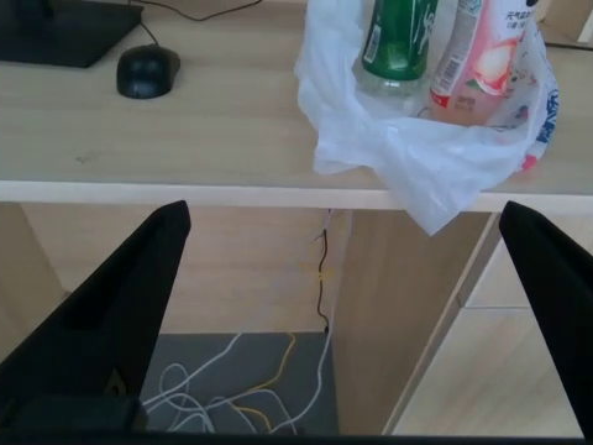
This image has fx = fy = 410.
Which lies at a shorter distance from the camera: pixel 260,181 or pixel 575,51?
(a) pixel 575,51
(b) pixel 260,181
(b) pixel 260,181
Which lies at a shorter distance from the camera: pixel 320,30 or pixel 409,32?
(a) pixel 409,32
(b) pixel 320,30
(b) pixel 320,30
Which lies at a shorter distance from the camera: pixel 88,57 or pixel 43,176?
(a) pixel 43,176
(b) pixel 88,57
(a) pixel 43,176
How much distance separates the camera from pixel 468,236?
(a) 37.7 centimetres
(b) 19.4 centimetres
(a) 37.7 centimetres
